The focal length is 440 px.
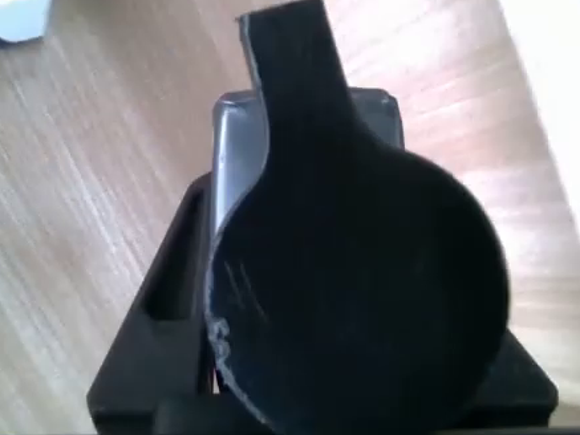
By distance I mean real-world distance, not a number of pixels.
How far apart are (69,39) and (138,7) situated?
63mm

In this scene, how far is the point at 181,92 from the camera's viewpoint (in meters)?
0.341

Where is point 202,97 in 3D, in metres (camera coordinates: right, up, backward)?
(-0.072, 0.099, -0.352)

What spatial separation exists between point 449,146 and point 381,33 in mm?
107

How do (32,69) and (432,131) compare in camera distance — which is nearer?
(32,69)

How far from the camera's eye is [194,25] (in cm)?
35.3

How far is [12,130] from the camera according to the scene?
263 mm

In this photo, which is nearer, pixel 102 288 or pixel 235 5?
pixel 102 288

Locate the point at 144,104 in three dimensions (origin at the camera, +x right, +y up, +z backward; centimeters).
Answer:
(-11.1, 8.7, -32.1)

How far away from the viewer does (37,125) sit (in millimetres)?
273

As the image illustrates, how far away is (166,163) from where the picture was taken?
32.8 centimetres

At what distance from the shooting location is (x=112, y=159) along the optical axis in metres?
0.303

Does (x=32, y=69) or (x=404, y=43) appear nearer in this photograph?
(x=32, y=69)

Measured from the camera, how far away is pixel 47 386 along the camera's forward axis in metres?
0.266

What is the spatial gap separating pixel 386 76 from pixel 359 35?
44mm

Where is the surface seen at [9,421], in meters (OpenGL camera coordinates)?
(-0.171, -0.125, -0.251)

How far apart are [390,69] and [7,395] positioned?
36.3cm

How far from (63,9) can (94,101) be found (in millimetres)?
67

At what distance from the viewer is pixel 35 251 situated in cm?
26.6

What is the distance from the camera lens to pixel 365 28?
369 mm

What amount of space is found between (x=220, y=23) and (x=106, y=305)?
25.1 cm
